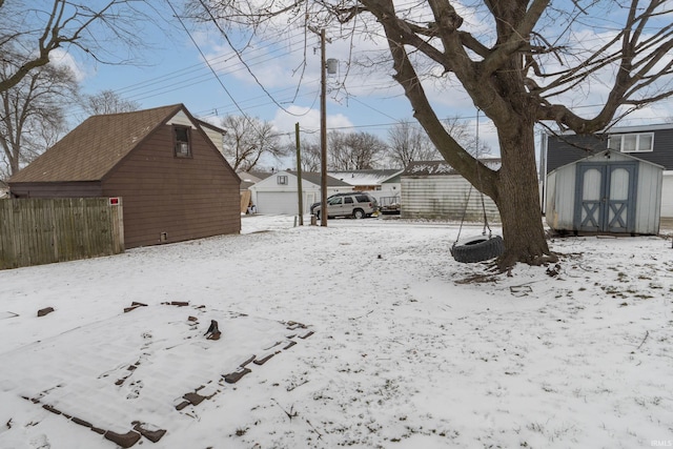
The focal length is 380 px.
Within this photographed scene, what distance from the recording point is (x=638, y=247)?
8266 millimetres

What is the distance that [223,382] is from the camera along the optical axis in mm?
3094

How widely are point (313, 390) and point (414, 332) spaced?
1.53 m

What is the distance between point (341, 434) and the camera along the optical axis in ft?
7.98

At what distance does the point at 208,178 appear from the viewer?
45.2 ft

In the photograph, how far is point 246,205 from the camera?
1234 inches

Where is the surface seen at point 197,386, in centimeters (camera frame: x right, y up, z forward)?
(-109, -127, 302)

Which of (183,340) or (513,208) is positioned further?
(513,208)

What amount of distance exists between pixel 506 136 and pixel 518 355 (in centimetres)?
394

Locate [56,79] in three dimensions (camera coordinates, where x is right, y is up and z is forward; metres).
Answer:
(-13.82, 7.16, 18.94)

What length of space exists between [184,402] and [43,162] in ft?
43.6

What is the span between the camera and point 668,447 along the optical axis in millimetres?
2186

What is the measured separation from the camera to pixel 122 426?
255 centimetres

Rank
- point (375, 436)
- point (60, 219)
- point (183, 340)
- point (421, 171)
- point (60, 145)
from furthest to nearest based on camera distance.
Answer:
point (421, 171), point (60, 145), point (60, 219), point (183, 340), point (375, 436)

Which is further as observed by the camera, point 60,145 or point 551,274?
point 60,145

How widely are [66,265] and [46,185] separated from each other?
4538mm

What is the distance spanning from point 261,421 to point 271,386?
17.0 inches

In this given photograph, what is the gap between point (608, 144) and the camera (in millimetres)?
18781

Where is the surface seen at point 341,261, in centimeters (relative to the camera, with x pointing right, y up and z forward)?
(10, -79, 826)

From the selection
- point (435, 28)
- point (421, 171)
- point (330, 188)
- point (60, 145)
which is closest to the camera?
point (435, 28)

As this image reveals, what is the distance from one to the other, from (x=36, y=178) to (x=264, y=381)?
12.6 m

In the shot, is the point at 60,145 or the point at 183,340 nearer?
the point at 183,340

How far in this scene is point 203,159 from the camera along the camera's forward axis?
44.3ft
